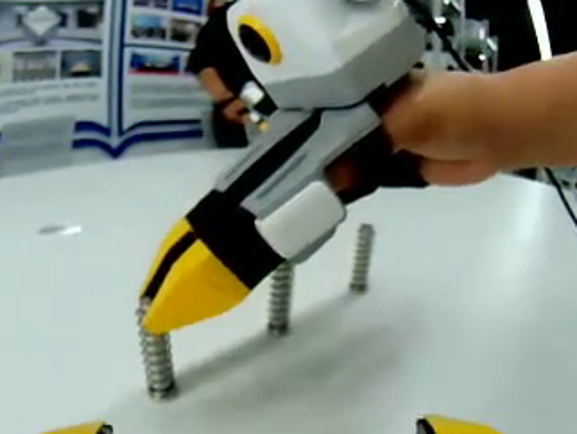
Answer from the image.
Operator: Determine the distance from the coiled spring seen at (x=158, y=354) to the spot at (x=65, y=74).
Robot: 220.2 centimetres
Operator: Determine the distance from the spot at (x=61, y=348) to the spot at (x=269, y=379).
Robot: 13.8 centimetres
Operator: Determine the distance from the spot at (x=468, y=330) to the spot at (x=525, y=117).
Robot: 17.5 centimetres
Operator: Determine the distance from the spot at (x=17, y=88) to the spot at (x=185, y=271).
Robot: 215.0 centimetres
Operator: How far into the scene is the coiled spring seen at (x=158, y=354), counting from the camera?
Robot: 17.6 centimetres
